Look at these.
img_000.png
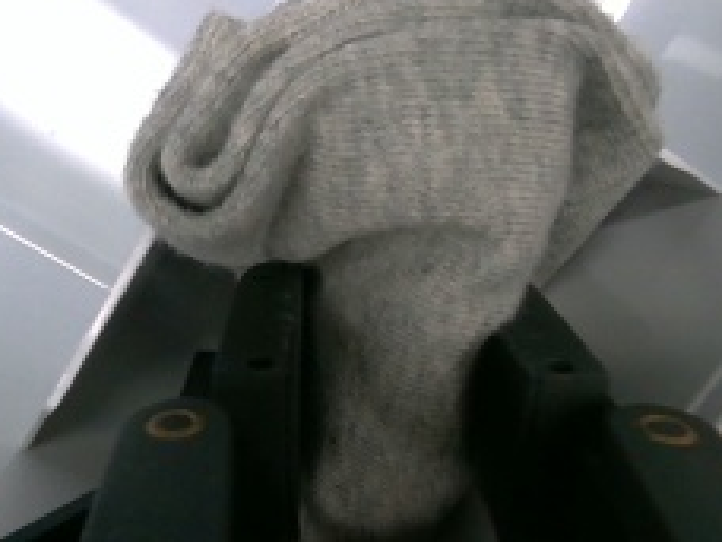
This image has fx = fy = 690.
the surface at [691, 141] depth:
104 mm
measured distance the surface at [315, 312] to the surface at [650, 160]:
43 mm
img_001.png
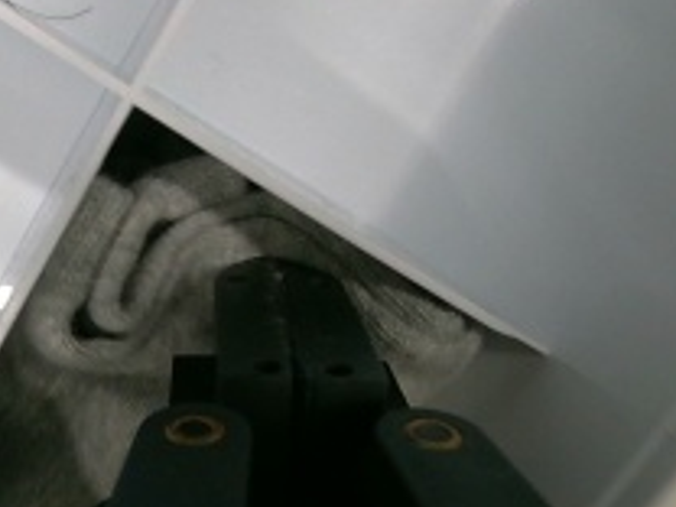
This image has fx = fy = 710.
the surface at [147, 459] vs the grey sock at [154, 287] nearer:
The surface at [147, 459]
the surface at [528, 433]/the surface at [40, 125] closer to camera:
The surface at [528, 433]
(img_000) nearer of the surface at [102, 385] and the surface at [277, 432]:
The surface at [277, 432]
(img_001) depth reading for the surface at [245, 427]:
69 mm
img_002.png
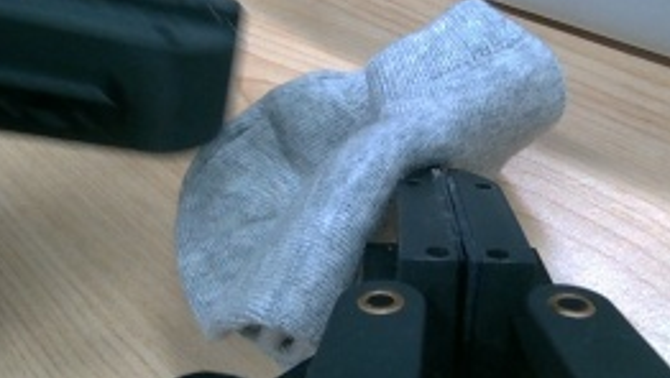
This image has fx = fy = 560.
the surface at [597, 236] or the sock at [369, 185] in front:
The sock at [369, 185]
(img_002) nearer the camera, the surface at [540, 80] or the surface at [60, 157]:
The surface at [540, 80]
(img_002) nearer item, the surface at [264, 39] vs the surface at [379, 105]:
The surface at [379, 105]
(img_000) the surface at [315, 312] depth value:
86 mm
